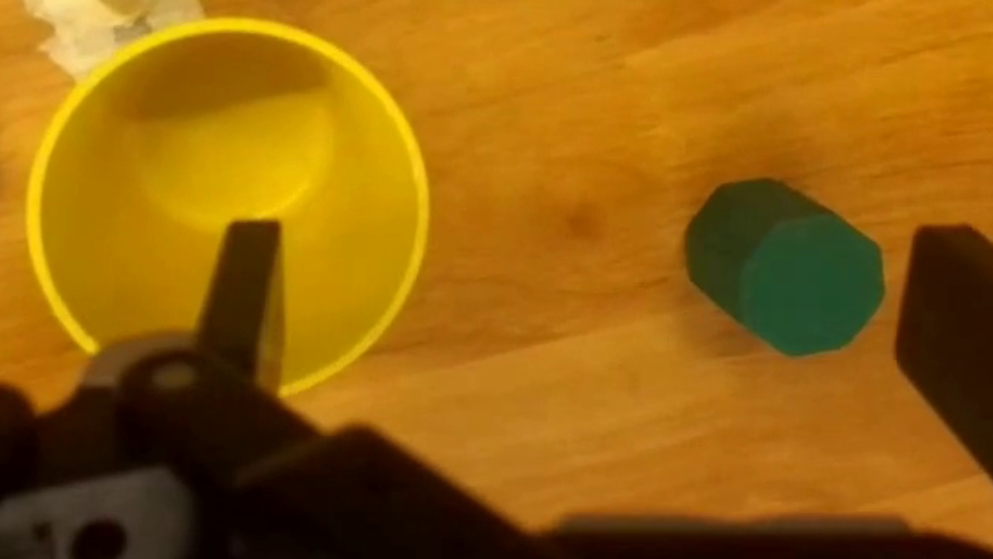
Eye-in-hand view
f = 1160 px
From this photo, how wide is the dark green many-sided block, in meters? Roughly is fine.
0.04 m, roughly.
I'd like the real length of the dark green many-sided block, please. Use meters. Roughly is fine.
Best guess, 0.05 m.
